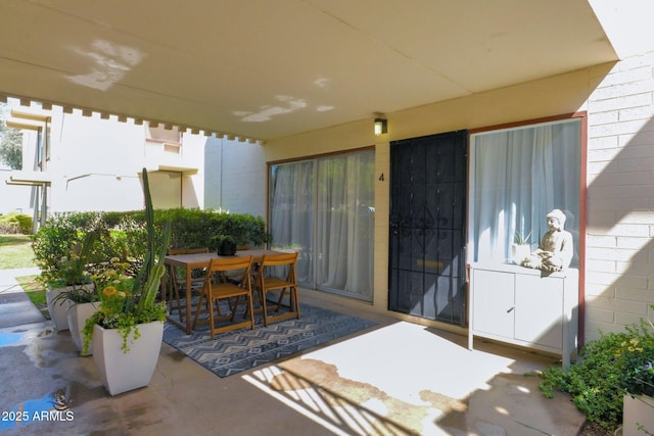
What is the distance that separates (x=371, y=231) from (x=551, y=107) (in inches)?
103

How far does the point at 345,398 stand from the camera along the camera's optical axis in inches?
108

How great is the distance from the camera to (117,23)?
8.90ft

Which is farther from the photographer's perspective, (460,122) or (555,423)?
(460,122)

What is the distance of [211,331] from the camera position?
4.04m

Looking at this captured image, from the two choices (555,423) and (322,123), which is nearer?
(555,423)

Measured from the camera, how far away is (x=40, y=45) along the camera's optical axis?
307 centimetres

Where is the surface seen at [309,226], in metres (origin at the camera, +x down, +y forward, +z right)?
(0.14, 6.27, -0.30)

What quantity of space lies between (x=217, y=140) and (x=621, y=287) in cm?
738

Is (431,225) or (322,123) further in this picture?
(322,123)

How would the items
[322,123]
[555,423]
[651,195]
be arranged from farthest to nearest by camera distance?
[322,123], [651,195], [555,423]

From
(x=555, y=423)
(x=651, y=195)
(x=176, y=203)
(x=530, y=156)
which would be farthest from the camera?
(x=176, y=203)

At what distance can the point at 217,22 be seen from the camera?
2.68 m

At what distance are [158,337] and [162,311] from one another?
194 mm

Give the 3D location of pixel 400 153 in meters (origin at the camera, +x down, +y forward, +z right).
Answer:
(-0.84, 4.86, 0.95)

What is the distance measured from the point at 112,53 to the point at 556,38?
3613 mm

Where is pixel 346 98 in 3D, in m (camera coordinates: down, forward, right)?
(-1.42, 4.43, 0.24)

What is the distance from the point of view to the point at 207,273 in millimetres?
4039

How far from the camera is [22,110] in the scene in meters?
13.0

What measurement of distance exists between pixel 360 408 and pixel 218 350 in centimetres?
169

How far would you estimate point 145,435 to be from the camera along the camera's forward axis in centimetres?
227

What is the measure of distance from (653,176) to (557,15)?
1623 mm

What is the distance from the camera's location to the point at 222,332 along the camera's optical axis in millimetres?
4176
